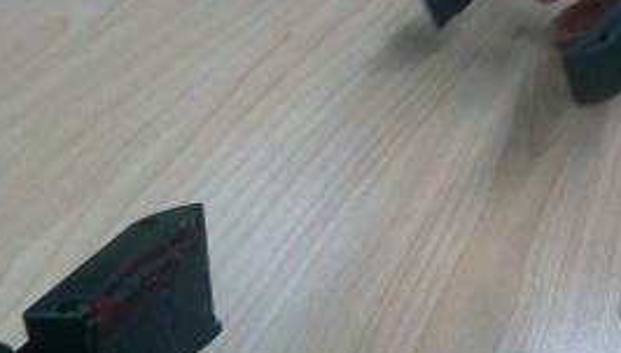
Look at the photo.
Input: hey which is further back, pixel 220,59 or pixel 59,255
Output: Pixel 220,59 is further away.
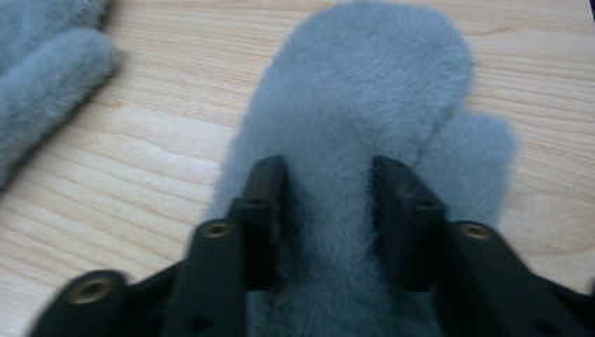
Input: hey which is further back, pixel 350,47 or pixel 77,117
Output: Pixel 77,117 is further away.
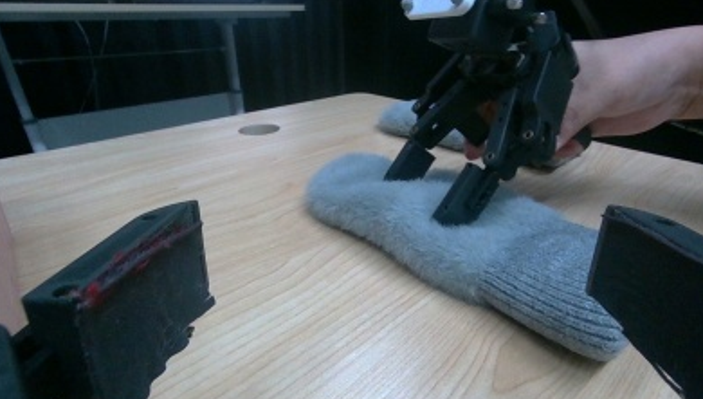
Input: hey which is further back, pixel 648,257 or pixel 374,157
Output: Pixel 374,157 is further away.
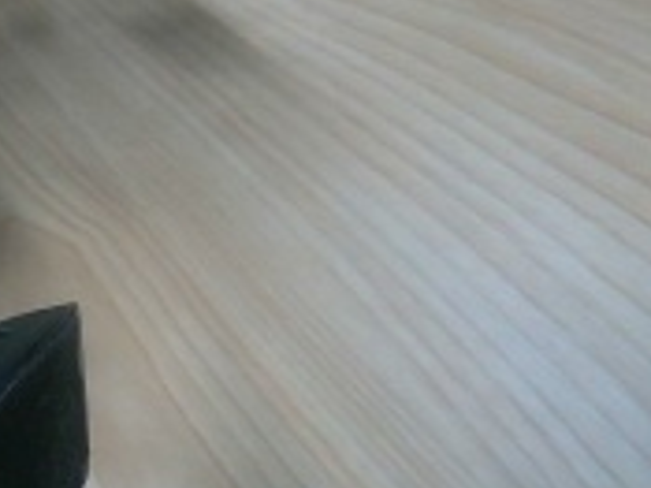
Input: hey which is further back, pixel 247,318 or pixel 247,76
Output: Pixel 247,76 is further away.
